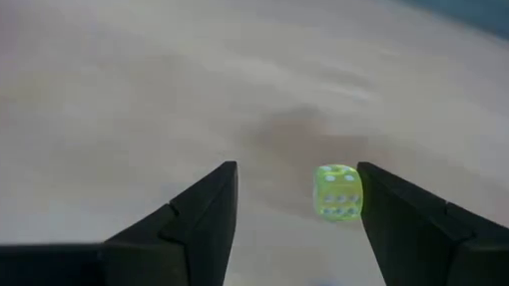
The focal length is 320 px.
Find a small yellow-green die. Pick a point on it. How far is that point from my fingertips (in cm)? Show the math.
Where the fingertips would meet: at (302, 176), depth ~ 10.9 cm
Small yellow-green die: at (337, 191), depth ~ 10.5 cm
Forward = object depth - fingertip depth = 10.5 - 10.9 = -0.4 cm
Right of the fingertips ~ 1.1 cm
Down from the fingertips ~ 0.4 cm
Total distance = sqrt(forward**2 + right**2 + down**2) = sqrt((-0.4)**2 + 1.1**2 + 0.4**2) = 1.2 cm
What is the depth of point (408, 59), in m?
0.241
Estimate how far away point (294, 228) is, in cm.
24.4
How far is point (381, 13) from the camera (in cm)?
24.2
